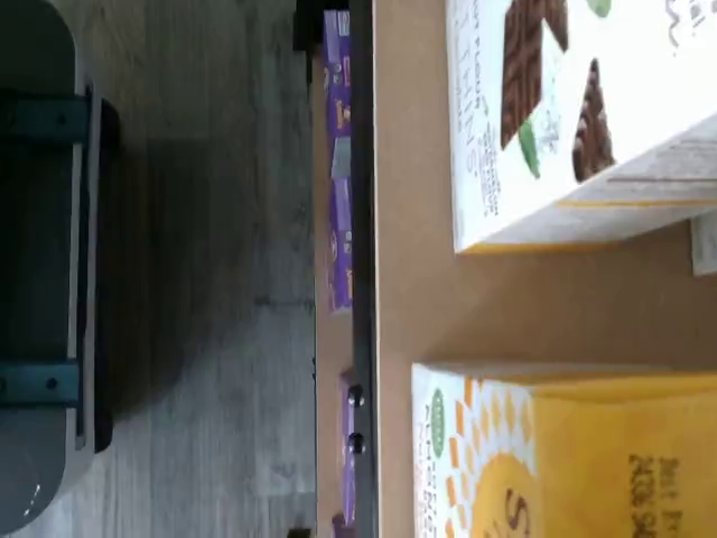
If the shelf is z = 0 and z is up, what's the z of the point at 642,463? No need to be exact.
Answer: 14 cm
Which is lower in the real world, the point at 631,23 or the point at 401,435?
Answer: The point at 401,435
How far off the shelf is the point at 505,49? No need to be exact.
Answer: 8 cm
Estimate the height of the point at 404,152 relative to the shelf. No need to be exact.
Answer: 0 cm
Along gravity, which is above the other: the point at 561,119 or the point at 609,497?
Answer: The point at 609,497
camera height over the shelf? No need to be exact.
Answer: 25 cm
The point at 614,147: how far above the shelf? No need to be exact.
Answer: 13 cm
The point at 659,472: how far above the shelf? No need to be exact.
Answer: 14 cm
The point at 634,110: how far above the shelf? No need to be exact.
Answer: 14 cm
